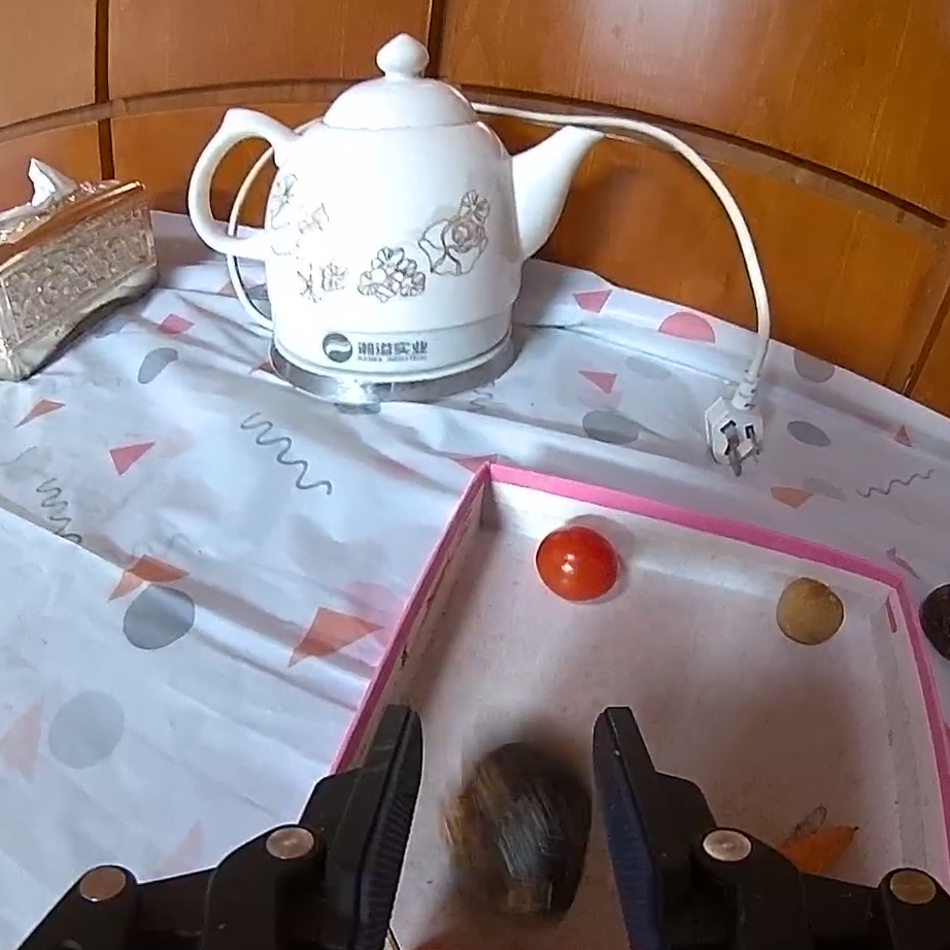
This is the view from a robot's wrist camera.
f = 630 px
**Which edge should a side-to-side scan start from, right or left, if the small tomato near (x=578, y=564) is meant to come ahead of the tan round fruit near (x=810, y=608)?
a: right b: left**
b: left

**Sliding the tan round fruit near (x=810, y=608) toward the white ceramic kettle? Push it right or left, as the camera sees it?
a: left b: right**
a: left

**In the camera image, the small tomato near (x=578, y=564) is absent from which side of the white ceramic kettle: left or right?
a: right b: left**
b: left

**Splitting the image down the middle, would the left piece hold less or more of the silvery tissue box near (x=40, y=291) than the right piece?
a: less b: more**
b: more

